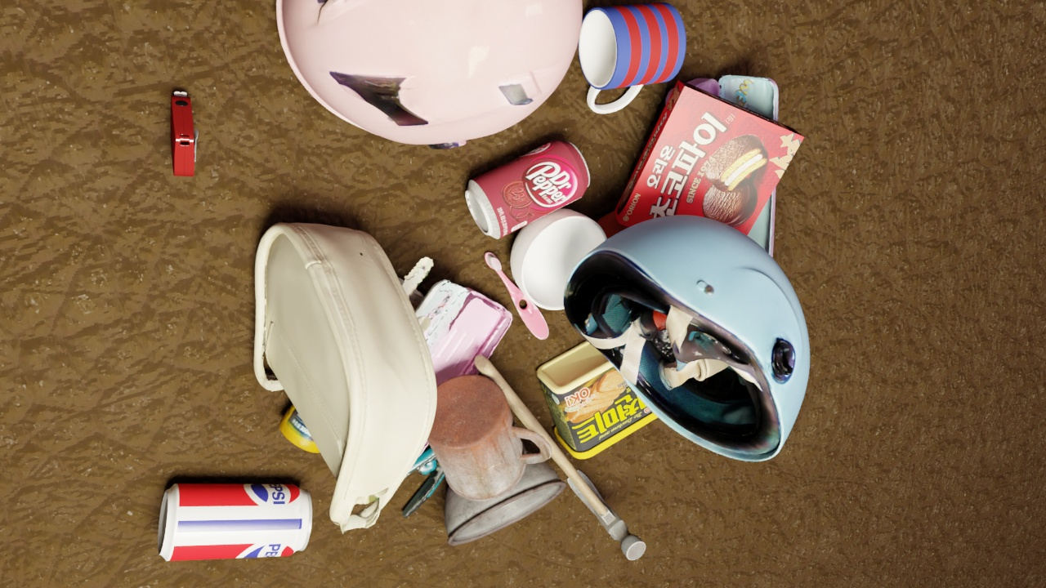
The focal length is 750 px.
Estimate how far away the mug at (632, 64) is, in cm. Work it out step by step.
Edge pixels: (616, 5), (616, 111)
Actual size ≈ 10.5 cm
Size in the image = 111 - 5 = 106 px
Depth = focal length * actual size / size in the image = 750 * 10.5 / 106 = 74.3 cm
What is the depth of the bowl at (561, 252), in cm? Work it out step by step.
Edge pixels: (583, 214), (530, 301)
Actual size ≈ 10.7 cm
Size in the image = sqrt((583 - 530)^2 + (301 - 214)^2) = 102 px
Depth = focal length * actual size / size in the image = 750 * 10.7 / 102 = 78.7 cm
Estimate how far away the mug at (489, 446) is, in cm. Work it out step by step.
Edge pixels: (437, 387), (516, 484)
Actual size ≈ 12.6 cm
Size in the image = sqrt((516 - 437)^2 + (484 - 387)^2) = 125 px
Depth = focal length * actual size / size in the image = 750 * 12.6 / 125 = 75.6 cm
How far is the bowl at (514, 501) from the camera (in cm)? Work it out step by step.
Edge pixels: (445, 519), (565, 482)
Actual size ≈ 14.2 cm
Size in the image = sqrt((565 - 445)^2 + (519 - 482)^2) = 126 px
Depth = focal length * actual size / size in the image = 750 * 14.2 / 126 = 84.5 cm
